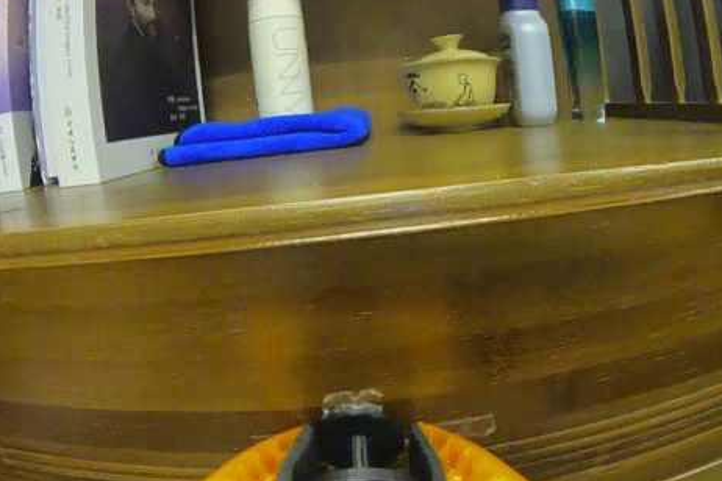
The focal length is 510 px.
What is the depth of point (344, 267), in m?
0.138
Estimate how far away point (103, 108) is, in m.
0.276
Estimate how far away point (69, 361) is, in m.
0.140
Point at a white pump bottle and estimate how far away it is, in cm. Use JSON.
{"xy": [280, 71], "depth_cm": 35.9}
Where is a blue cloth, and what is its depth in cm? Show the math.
Pixel: (211, 141)
Edges: (169, 147), (371, 123)
Size in the image = √((371 - 169)² + (147 - 123)²) = 203 px
Actual size ≈ 13.7 cm
Depth = focal length · actual size / size in the image = 510 · 13.7 / 203 = 34.4 cm
